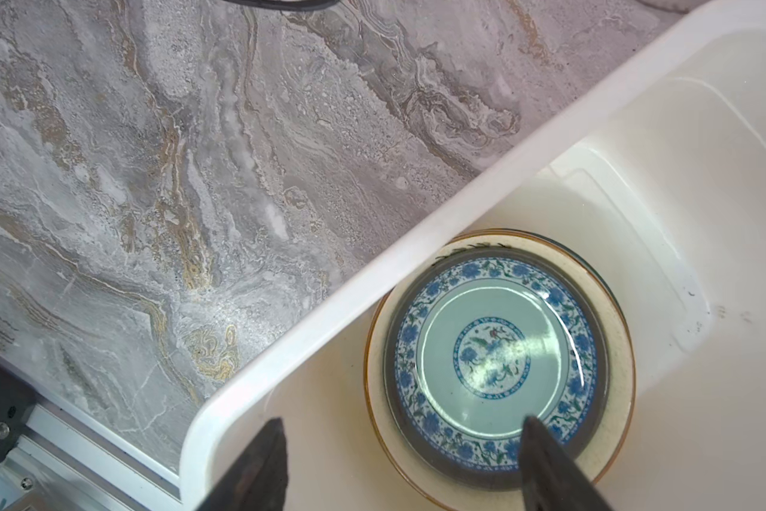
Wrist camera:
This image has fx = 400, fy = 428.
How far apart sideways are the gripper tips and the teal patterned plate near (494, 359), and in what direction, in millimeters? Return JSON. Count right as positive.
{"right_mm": 67}
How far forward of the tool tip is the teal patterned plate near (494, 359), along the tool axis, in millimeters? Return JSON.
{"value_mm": 151}
